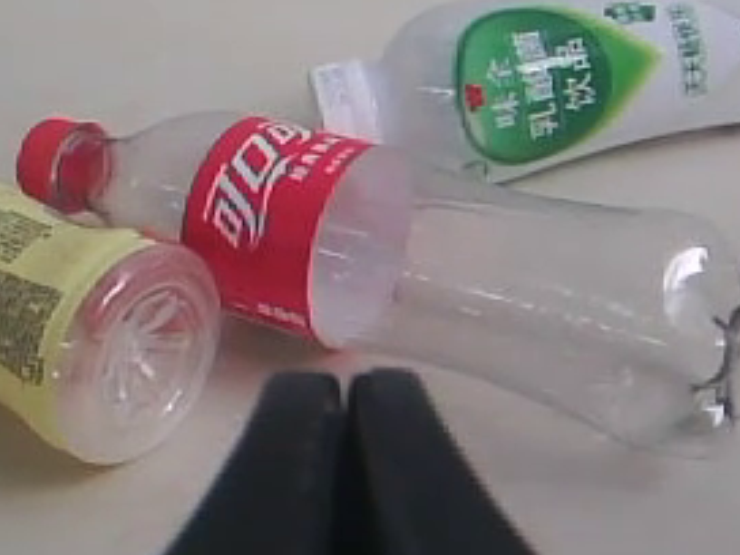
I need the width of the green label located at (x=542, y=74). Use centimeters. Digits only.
6.2
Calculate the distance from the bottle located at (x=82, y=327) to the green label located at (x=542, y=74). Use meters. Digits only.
0.170
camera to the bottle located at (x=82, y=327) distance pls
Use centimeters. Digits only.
35.6
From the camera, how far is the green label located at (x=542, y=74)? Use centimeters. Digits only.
43.5
